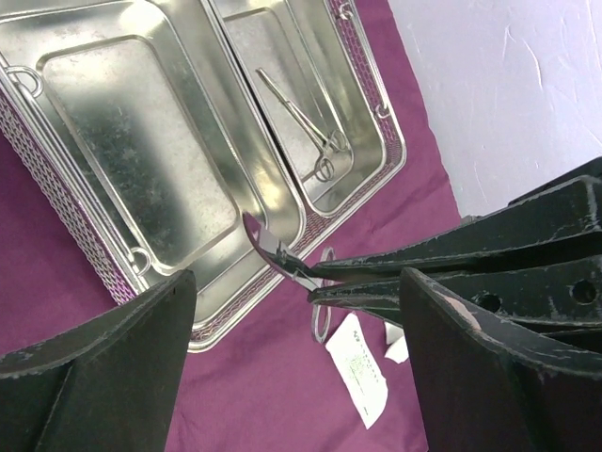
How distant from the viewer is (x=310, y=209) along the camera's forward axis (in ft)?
1.21

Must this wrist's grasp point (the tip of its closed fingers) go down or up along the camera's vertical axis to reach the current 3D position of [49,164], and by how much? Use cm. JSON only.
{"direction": "up", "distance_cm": 5.1}

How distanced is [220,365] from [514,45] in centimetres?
59.0

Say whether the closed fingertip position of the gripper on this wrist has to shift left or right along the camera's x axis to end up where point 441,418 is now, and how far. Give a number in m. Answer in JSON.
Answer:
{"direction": "right", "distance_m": 0.038}

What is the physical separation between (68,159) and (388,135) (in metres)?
0.34

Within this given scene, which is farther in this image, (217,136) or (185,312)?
(217,136)

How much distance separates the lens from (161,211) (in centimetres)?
31.3

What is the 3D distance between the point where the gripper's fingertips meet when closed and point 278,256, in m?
0.04

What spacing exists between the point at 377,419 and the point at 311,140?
0.34m

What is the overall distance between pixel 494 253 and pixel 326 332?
0.28 m

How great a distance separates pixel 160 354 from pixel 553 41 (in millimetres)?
660

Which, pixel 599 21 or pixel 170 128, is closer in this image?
pixel 170 128

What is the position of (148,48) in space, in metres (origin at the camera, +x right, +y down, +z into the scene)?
(-0.121, -0.140, 0.320)

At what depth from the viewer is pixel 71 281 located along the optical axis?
0.882ft

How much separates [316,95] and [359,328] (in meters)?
0.27

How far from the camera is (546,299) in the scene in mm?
142

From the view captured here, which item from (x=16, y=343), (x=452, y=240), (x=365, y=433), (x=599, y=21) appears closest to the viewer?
(x=452, y=240)

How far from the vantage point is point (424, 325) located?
0.383ft

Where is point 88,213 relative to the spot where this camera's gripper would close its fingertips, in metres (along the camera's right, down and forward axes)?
(-0.112, -0.026, 0.069)

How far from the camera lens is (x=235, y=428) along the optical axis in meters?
0.35

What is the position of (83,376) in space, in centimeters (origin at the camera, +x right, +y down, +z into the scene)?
(-3.9, 2.7, 7.2)

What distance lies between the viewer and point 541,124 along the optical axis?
61.4 cm

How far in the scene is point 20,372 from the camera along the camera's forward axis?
0.203 feet

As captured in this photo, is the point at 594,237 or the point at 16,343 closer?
the point at 594,237

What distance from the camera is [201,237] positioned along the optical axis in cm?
33.7

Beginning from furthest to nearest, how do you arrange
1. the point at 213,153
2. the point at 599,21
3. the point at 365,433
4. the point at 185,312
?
the point at 599,21 → the point at 365,433 → the point at 213,153 → the point at 185,312

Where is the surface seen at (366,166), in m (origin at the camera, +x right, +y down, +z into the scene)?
(0.077, -0.070, 0.478)
